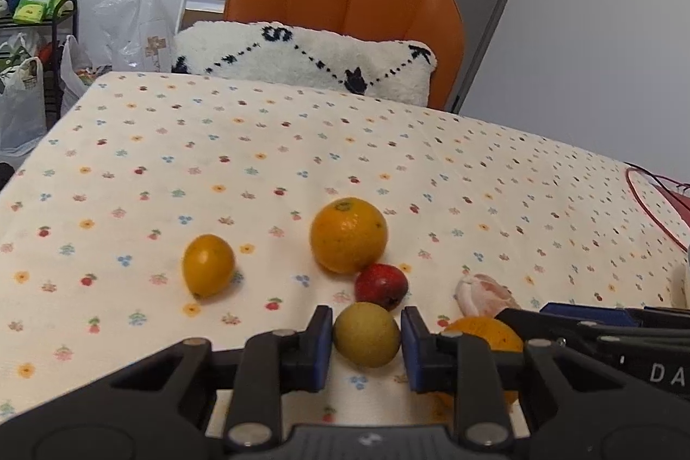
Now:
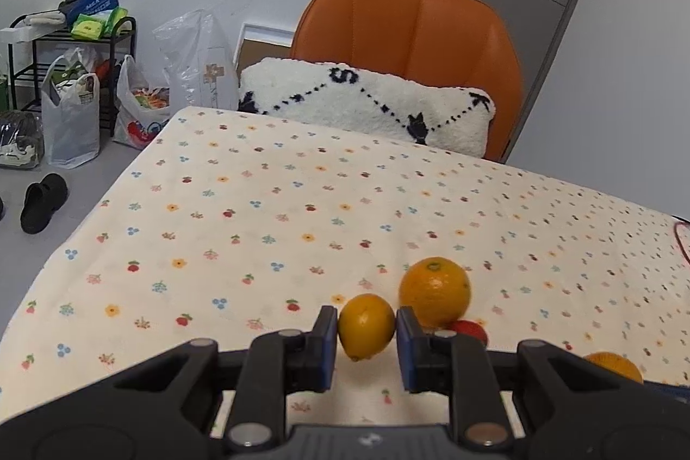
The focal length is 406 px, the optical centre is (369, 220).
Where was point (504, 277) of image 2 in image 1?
[433, 220]
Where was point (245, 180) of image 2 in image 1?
[160, 138]
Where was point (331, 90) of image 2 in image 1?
[264, 49]
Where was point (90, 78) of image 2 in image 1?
[33, 61]
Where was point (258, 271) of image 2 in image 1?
[165, 225]
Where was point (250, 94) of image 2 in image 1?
[182, 59]
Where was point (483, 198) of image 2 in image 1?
[412, 142]
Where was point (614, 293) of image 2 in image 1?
[559, 236]
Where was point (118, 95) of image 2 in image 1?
[62, 77]
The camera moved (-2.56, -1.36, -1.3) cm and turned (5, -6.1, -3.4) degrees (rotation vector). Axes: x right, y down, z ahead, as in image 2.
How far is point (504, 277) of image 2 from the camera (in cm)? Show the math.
Match in image 1: (433, 220)
Lens distortion: too large to triangulate
Estimated depth ≈ 27.3 cm
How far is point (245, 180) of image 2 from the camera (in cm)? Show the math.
Match in image 1: (160, 138)
Lens distortion: too large to triangulate
Estimated depth ≈ 27.8 cm
